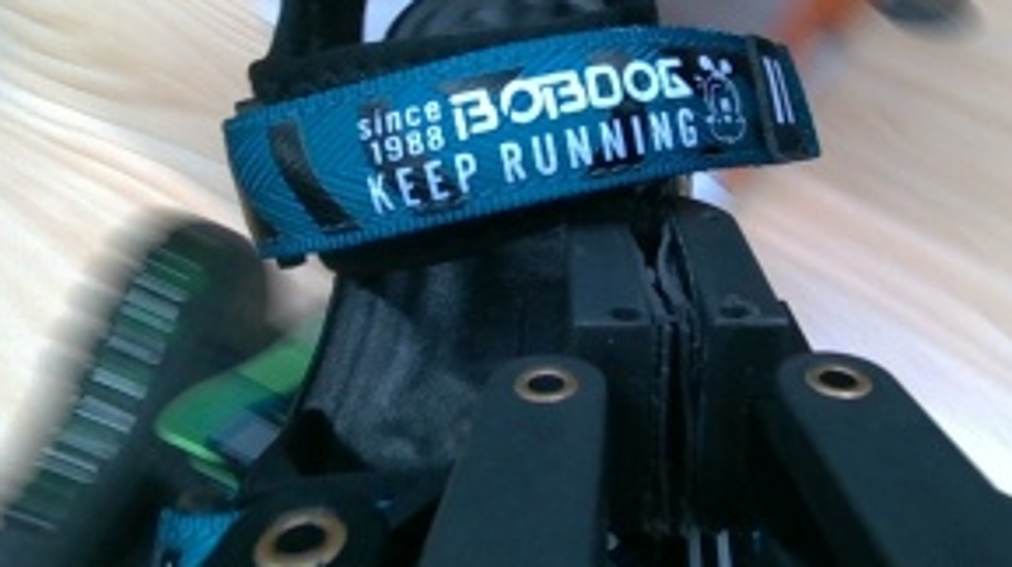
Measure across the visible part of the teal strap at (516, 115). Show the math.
Real size ≈ 2.1 cm
Endpoints: (502, 45), (534, 203)
Size in pixels = sqrt((534 - 502)^2 + (203 - 45)^2) = 161 px
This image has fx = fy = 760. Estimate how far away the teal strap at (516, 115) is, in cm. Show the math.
Depth = focal length * real size / size in pixels = 760 * 2.1 / 161 = 9.9 cm
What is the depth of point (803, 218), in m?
0.293
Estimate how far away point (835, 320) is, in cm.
26.6
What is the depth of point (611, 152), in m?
0.101
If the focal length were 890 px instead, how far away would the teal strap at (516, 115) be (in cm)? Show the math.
Depth = focal length * real size / size in pixels = 890 * 2.1 / 161 = 11.6 cm
